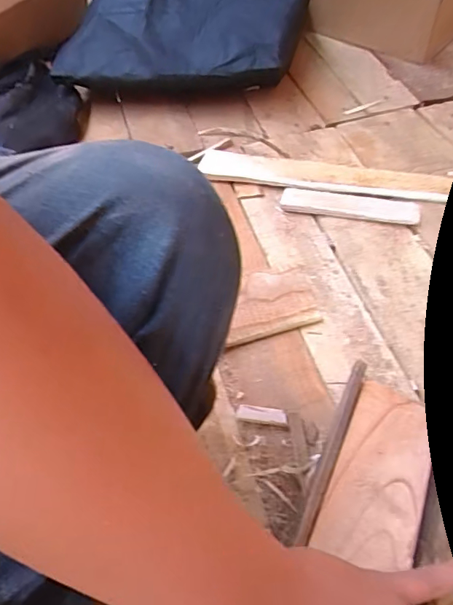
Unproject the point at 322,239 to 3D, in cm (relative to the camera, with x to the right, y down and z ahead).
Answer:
(10.7, -7.0, 52.1)

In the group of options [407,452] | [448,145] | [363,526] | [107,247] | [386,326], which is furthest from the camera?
[448,145]

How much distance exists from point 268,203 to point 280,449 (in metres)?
0.29

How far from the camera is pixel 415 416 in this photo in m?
0.34

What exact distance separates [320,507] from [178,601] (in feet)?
0.46

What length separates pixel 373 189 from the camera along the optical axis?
1.796ft

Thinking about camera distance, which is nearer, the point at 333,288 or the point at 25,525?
the point at 25,525

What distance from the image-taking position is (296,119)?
0.65m

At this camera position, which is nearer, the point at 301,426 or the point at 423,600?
the point at 423,600

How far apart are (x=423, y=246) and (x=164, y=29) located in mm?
451

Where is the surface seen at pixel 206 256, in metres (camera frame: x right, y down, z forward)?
(-0.009, -0.020, 0.208)

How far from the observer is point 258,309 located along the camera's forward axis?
457 mm

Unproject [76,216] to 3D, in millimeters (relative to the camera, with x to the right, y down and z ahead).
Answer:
(-60, -34, 190)

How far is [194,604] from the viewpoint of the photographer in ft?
0.60

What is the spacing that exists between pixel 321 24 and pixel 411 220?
1.406 feet

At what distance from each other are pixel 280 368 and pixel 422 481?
154 mm

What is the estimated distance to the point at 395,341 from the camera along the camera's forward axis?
0.44 meters

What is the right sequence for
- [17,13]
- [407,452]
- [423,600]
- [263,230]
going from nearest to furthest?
[423,600] → [407,452] → [263,230] → [17,13]

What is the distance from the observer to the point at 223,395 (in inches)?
16.57

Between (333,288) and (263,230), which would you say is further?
(263,230)

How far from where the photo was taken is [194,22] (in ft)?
2.09

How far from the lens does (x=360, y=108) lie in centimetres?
65.3

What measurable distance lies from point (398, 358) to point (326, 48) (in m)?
0.58
